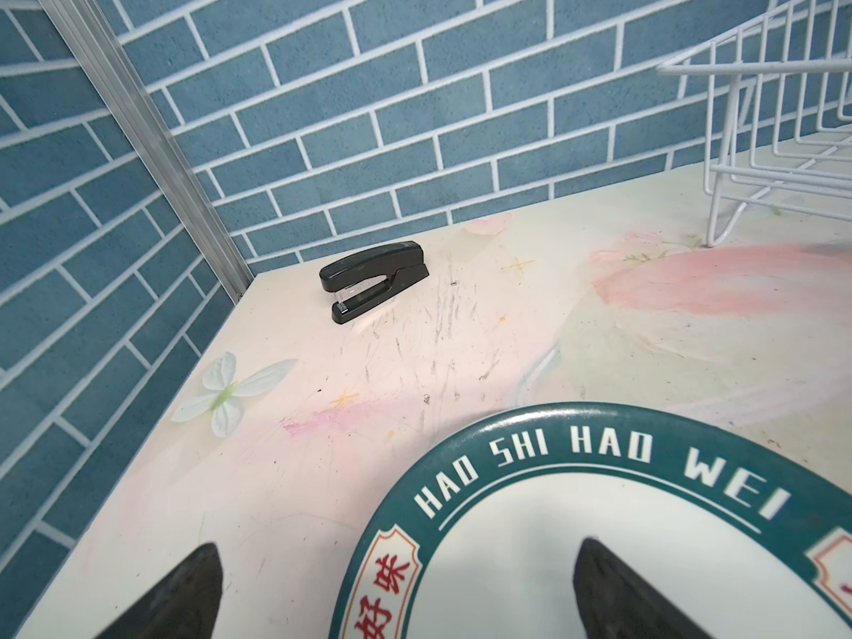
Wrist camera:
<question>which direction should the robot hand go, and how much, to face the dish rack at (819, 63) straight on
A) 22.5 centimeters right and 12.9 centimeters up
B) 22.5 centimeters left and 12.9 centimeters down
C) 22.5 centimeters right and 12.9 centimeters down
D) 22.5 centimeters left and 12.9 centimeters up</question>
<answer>A) 22.5 centimeters right and 12.9 centimeters up</answer>
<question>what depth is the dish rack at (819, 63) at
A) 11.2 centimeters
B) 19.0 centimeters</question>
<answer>B) 19.0 centimeters</answer>
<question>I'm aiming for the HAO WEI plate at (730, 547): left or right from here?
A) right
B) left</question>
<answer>A) right</answer>
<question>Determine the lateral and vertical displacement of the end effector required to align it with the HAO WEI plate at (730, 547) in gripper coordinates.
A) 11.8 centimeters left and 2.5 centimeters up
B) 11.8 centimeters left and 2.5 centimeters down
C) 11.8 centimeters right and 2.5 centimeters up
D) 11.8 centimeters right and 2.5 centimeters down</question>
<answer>D) 11.8 centimeters right and 2.5 centimeters down</answer>
